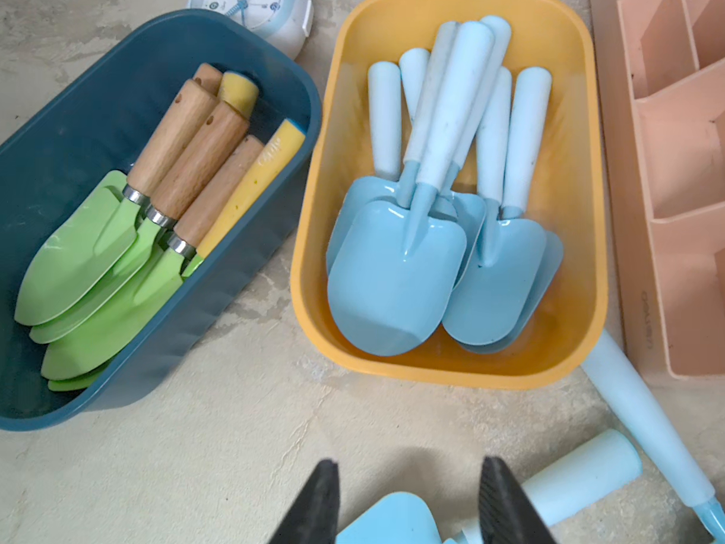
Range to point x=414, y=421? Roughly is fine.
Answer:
10 inches
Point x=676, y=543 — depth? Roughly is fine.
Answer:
8 inches
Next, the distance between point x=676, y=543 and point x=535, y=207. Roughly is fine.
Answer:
8 inches
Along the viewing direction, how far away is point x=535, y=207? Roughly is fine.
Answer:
11 inches
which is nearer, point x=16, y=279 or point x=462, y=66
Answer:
point x=462, y=66
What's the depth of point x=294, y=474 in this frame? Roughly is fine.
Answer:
10 inches
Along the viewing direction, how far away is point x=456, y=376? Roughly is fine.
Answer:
8 inches
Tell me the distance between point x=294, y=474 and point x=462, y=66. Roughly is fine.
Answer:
10 inches
